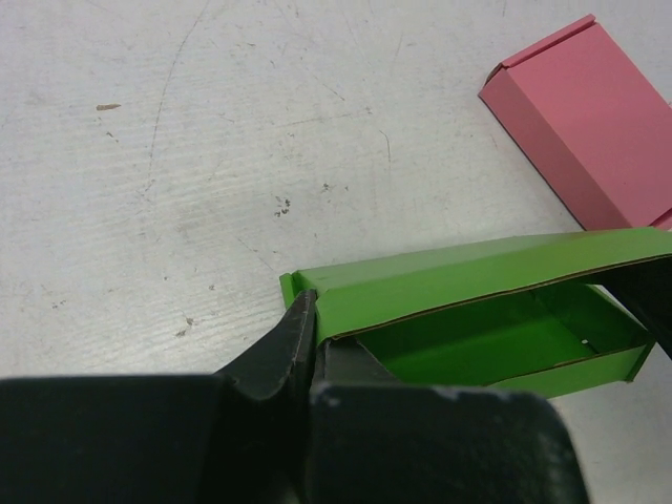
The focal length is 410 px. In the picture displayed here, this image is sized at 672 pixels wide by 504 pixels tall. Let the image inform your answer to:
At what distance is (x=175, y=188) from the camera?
0.714 ft

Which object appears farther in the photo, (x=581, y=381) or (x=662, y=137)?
(x=662, y=137)

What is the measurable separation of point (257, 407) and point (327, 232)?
18.2cm

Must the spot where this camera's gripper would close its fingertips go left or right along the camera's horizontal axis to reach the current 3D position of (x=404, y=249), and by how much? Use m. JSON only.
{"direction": "right", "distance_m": 0.044}

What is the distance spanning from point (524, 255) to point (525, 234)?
114 mm

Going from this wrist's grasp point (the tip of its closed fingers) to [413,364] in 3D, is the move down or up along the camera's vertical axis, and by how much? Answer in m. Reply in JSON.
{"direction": "down", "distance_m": 0.033}

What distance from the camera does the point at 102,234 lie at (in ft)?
0.675

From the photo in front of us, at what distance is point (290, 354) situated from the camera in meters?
0.090

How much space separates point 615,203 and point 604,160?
0.026 m

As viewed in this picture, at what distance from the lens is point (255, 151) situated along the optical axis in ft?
0.752

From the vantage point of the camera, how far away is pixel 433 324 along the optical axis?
204 millimetres

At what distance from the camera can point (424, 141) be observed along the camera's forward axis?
0.246m

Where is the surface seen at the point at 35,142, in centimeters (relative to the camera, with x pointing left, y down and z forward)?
(15.7, -6.0, 21.4)

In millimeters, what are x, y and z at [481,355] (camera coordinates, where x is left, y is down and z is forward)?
(-69, 46, 194)

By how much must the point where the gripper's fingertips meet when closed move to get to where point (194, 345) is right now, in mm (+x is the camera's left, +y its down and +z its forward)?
(62, 26, 48)

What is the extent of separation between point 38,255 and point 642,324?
26.6 cm

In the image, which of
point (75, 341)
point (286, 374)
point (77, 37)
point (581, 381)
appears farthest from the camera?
point (77, 37)

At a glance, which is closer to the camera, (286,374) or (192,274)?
(286,374)

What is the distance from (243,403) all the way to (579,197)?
250mm

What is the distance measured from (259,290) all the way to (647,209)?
214 millimetres

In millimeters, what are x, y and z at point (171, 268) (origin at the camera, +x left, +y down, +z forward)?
(81, 6, 206)

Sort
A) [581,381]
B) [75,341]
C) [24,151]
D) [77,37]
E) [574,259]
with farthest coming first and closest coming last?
1. [77,37]
2. [24,151]
3. [75,341]
4. [581,381]
5. [574,259]

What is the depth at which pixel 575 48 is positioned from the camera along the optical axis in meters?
0.248

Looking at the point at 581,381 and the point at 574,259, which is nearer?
the point at 574,259

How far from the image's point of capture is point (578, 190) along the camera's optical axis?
234 millimetres

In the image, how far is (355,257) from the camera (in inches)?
8.68

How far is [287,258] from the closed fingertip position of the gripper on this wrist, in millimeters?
70
